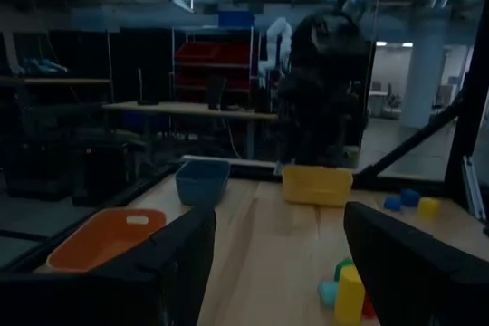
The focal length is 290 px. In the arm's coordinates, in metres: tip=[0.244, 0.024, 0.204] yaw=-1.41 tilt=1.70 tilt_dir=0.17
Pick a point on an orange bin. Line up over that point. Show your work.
Orange bin: pixel (118, 227)
Going straight down, the gripper lands: below the image
Offset right in the image ≈ -0.217 m
Offset up in the image ≈ 0.308 m
Image right, in the arm's axes = (cos(yaw), sin(yaw)) = (cos(-1.41), sin(-1.41)) = (0.160, -0.987)
Image up, in the arm's axes = (-sin(yaw), cos(yaw)) = (0.987, 0.160)
Move = offset right * image right + offset up * image up = -0.217 * (0.160, -0.987) + 0.308 * (0.987, 0.160) = (0.269, 0.263) m
Goal = tip + move = (0.244, 0.024) + (0.269, 0.263) = (0.513, 0.287) m
Distance to move = sqrt(0.269^2 + 0.263^2) = 0.376 m
Lined up before moving (within 0.02 m)? 0.376 >= 0.02, so no
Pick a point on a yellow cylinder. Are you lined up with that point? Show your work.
Yellow cylinder: pixel (351, 290)
Going straight down, the gripper lands: below the image
Offset right in the image ≈ 0.095 m
Offset up in the image ≈ 0.170 m
Image right, in the arm's axes = (cos(yaw), sin(yaw)) = (cos(-1.41), sin(-1.41)) = (0.160, -0.987)
Image up, in the arm's axes = (-sin(yaw), cos(yaw)) = (0.987, 0.160)
Move = offset right * image right + offset up * image up = 0.095 * (0.160, -0.987) + 0.170 * (0.987, 0.160) = (0.183, -0.067) m
Goal = tip + move = (0.244, 0.024) + (0.183, -0.067) = (0.427, -0.043) m
Distance to move = sqrt(0.183^2 + (-0.067)^2) = 0.195 m
Lined up (within 0.02 m)? 0.195 >= 0.02, so no
